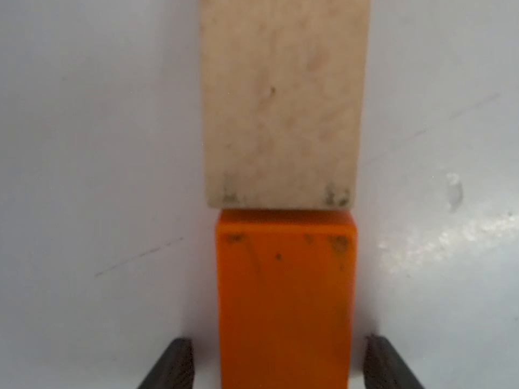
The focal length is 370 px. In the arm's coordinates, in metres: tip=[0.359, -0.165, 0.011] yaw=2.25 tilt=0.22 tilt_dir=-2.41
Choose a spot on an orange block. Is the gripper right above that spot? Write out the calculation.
Orange block: pixel (284, 333)
Where the gripper would land: (279, 360)
Gap right in the picture ≈ 0.001 m
Gap up in the picture ≈ 0.020 m
Picture right, in the arm's axes = (cos(yaw), sin(yaw)) = (cos(2.25), sin(2.25)) = (-0.628, 0.778)
Picture up, in the arm's axes = (-sin(yaw), cos(yaw)) = (-0.778, -0.628)
Move = gap right × picture right + gap up × picture up = 0.001 × (-0.628, 0.778) + 0.020 × (-0.778, -0.628) = (-0.016, -0.012) m
New position = tip + move = (0.359, -0.165) + (-0.016, -0.012) = (0.343, -0.177) m
Length of the move = √((-0.016)² + (-0.012)²) = 0.02000 m
Lined up (within 0.02 m)? 0.02000 ≥ 0.02, so no
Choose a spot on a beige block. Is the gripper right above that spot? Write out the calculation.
Beige block: pixel (282, 25)
Where the gripper would land: (279, 360)
Gap right in the picture ≈ 0.000 m
Gap up in the picture ≈ 0.077 m
Picture right, in the arm's axes = (cos(yaw), sin(yaw)) = (cos(2.25), sin(2.25)) = (-0.628, 0.778)
Picture up, in the arm's axes = (-sin(yaw), cos(yaw)) = (-0.778, -0.628)
Move = gap right × picture right + gap up × picture up = 0.000 × (-0.628, 0.778) + 0.077 × (-0.778, -0.628) = (-0.060, -0.048) m
New position = tip + move = (0.359, -0.165) + (-0.060, -0.048) = (0.299, -0.213) m
Length of the move = √((-0.060)² + (-0.048)²) = 0.077 m
Lined up (within 0.02 m)? 0.077 ≥ 0.02, so no
